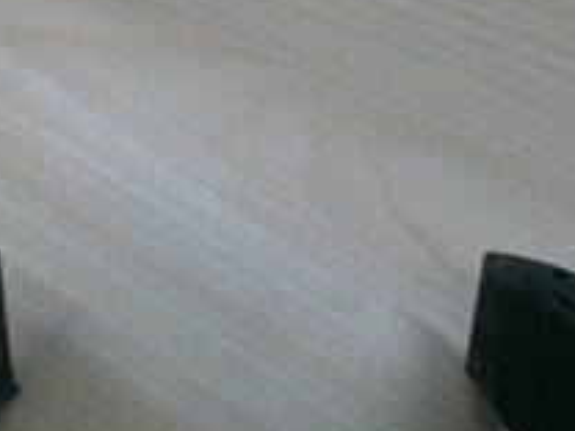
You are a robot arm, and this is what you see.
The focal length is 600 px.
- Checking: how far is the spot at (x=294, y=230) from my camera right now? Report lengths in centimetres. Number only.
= 11.8
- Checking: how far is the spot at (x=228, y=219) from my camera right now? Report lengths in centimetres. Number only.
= 11.7
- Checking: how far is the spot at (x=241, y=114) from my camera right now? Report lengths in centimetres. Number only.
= 13.2
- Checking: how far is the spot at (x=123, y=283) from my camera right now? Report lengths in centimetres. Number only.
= 10.7
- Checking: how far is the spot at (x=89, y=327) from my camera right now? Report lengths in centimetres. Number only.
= 10.1
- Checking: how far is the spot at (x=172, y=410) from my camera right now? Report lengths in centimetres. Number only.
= 9.6
